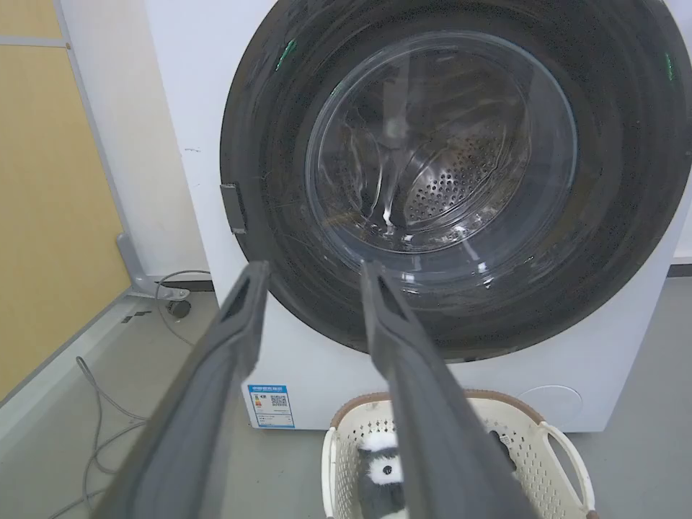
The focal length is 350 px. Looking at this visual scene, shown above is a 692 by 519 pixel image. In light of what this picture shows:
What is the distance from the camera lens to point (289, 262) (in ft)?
1.48

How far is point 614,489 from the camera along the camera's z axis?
1.811 ft

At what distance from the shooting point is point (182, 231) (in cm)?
105.7

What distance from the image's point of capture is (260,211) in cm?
42.0

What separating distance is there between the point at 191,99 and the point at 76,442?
0.74 meters

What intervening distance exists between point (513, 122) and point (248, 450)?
0.68 metres

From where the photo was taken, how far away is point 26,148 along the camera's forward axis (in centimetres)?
72.2

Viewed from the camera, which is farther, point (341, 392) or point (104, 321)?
point (104, 321)

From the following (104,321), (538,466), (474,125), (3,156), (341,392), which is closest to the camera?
(474,125)

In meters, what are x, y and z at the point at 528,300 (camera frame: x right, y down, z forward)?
(0.226, 0.051, 0.455)

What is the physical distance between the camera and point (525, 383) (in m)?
0.56

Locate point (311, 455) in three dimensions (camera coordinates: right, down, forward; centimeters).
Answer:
(-6.5, 35.2, 63.4)

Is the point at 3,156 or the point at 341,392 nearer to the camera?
the point at 341,392

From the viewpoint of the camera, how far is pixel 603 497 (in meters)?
0.54

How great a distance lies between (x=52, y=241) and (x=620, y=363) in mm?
1164

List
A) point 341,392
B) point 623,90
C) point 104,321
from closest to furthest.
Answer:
point 623,90, point 341,392, point 104,321

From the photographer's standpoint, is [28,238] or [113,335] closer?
[28,238]

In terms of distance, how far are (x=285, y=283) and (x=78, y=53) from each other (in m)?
0.92

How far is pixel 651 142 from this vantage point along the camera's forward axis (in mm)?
349

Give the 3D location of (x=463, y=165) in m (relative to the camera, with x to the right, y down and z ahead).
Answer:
(0.147, -0.119, 0.450)

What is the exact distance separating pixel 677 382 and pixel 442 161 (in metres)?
0.70

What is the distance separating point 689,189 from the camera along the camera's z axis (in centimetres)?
40.8

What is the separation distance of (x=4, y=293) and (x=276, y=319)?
64.9 cm
